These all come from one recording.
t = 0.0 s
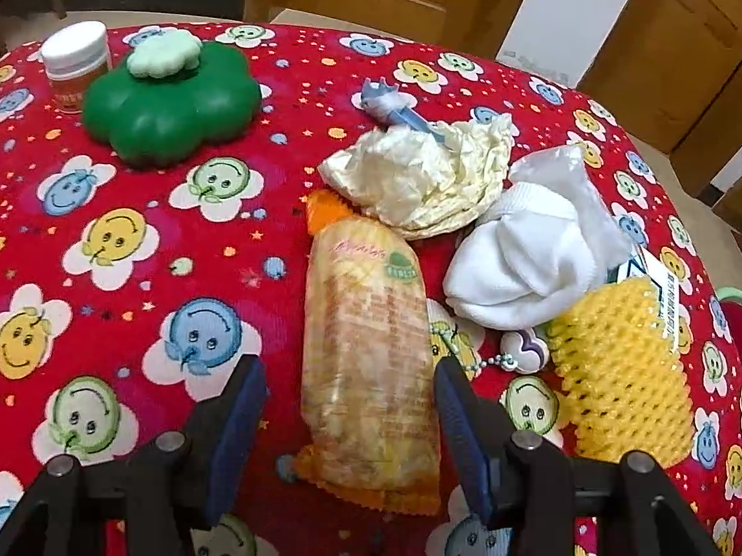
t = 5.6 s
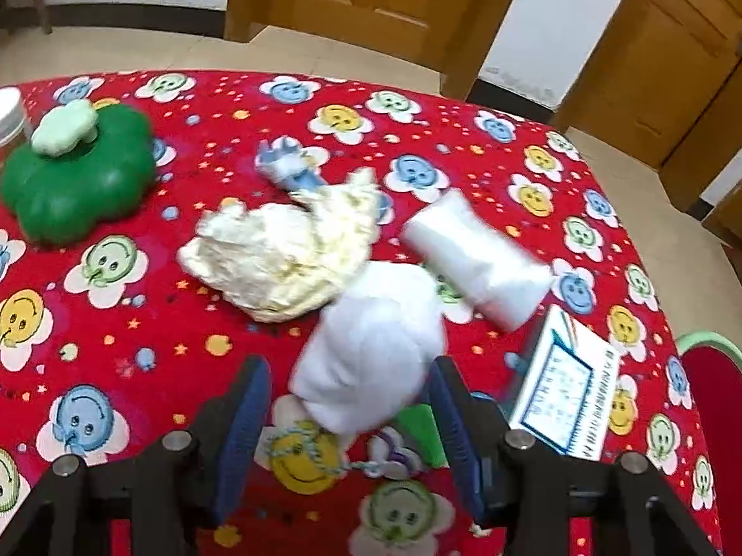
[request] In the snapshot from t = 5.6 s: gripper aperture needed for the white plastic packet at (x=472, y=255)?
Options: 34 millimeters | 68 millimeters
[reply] 34 millimeters
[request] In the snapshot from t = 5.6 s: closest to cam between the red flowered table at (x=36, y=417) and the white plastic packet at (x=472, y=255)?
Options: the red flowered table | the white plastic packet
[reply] the red flowered table
